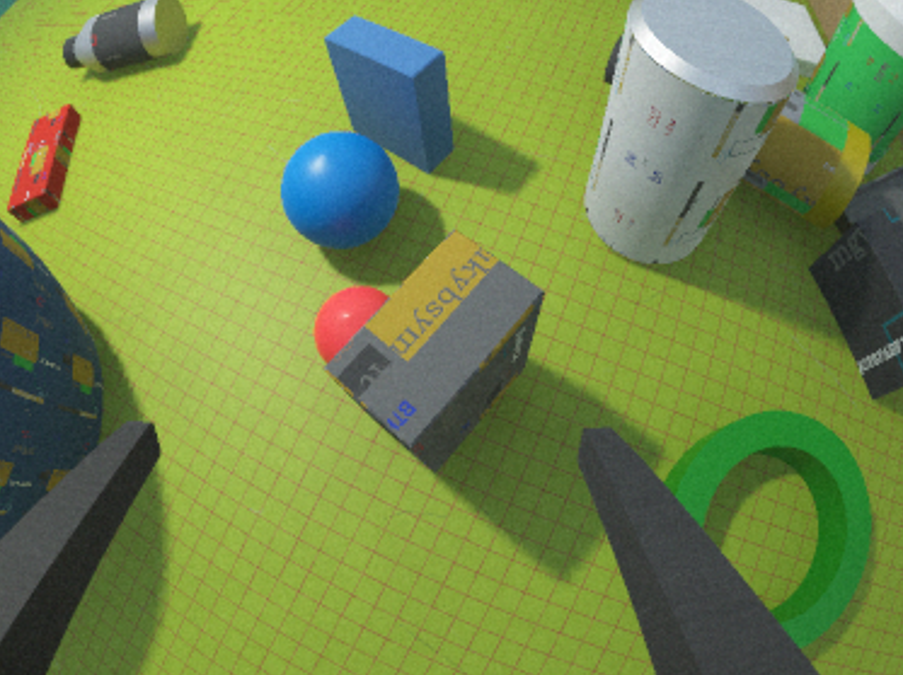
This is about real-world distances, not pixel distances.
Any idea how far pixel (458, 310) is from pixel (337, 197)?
roughly 3.6in

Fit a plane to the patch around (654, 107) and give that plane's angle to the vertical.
roughly 0 deg

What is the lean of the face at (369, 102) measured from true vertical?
roughly 0 deg

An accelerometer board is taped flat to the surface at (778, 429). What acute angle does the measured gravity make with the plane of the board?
roughly 90 deg

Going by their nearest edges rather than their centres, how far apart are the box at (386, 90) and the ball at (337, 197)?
roughly 0.7in

